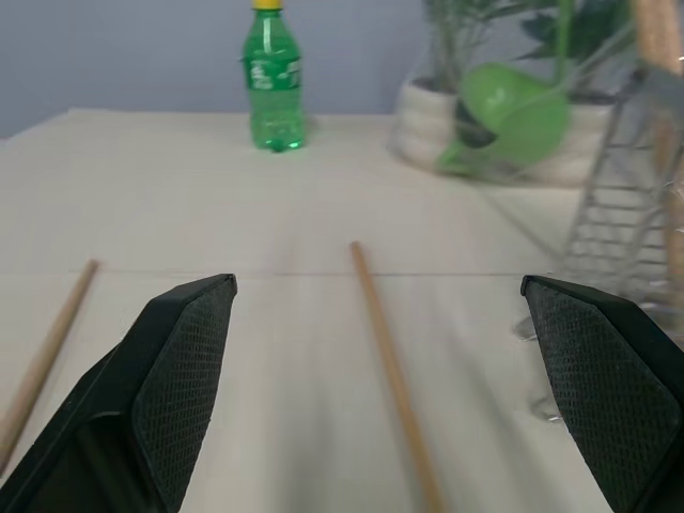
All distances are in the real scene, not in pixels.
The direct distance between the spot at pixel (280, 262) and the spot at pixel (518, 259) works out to 17 cm.
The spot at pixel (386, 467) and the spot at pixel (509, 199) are 29 cm apart.
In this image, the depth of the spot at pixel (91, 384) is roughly 6 cm.
